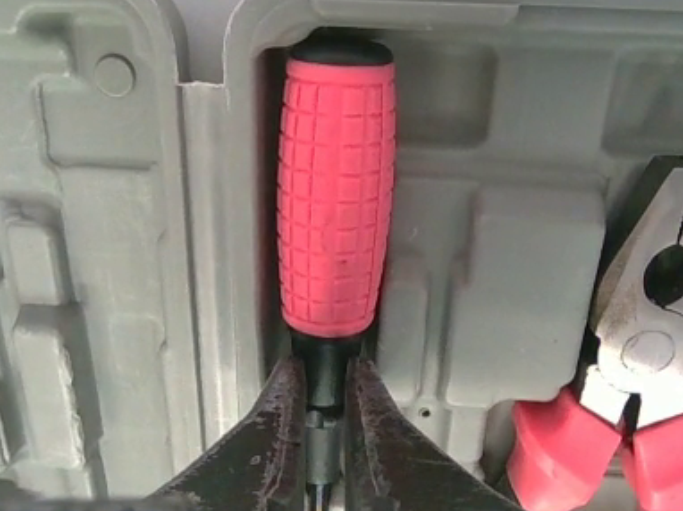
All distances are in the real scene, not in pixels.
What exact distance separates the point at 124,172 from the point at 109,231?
14 mm

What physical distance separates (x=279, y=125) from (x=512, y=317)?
60 millimetres

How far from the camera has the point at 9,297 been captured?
159 mm

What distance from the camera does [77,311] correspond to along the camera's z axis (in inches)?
6.29

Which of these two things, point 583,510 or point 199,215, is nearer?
point 199,215

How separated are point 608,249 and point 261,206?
7.0 centimetres

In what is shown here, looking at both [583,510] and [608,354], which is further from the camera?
[583,510]

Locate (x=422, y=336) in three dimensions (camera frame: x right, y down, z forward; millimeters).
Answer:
(17, 17, 146)

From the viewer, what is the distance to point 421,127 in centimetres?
13.7

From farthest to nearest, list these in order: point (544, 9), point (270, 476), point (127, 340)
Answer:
1. point (127, 340)
2. point (544, 9)
3. point (270, 476)

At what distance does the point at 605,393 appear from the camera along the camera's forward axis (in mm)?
145

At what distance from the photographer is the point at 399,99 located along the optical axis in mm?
135

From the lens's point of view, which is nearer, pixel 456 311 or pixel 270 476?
pixel 270 476

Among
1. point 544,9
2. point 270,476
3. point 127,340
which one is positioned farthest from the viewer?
point 127,340

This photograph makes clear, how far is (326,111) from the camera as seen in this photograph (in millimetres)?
119

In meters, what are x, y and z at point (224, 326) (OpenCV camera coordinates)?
(-0.024, 0.015, 0.144)

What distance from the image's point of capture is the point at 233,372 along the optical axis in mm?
148

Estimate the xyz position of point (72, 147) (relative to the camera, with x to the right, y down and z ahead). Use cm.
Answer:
(-5.7, -2.3, 14.7)

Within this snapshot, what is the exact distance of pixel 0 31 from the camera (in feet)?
0.414

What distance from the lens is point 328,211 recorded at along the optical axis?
126mm

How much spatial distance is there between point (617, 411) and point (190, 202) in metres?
0.098

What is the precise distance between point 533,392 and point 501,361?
1.0 cm

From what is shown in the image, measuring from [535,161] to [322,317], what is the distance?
51mm
